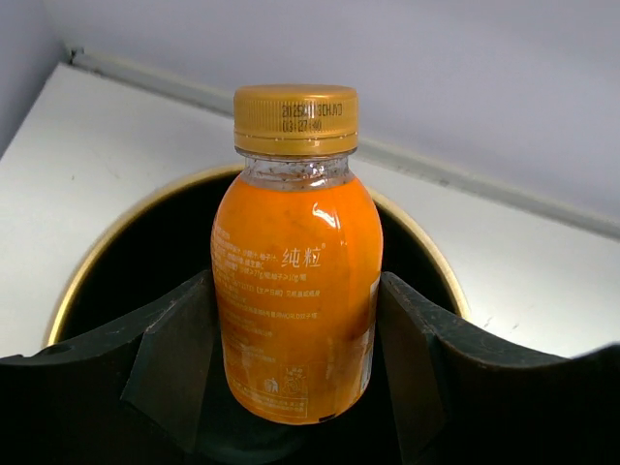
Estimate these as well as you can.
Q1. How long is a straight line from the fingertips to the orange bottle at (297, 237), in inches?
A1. 1.7 inches.

